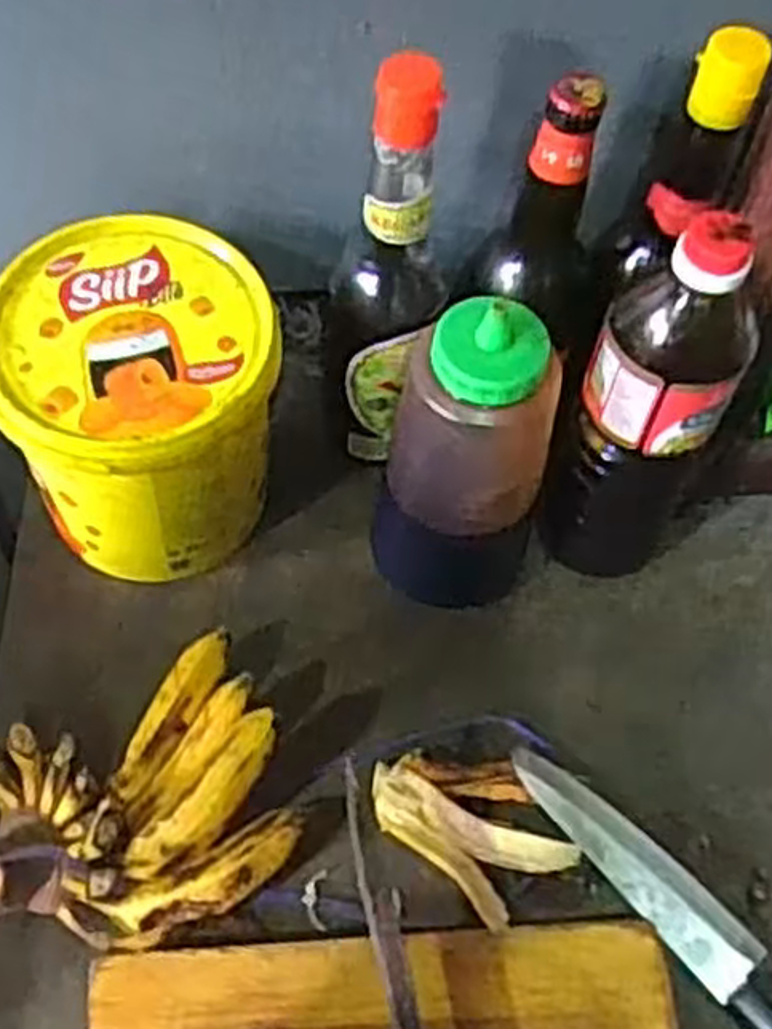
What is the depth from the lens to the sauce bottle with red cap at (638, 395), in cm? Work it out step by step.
Edge pixels: (740, 216), (561, 564)
True size across the view ≈ 21.8 cm
Size in the image = √((740 − 561)² + (564 − 216)²) = 391 px
Focal length ≈ 1140 px
Depth = focal length × true size ÷ size in the image = 1140 × 21.8 ÷ 391 = 63.6 cm
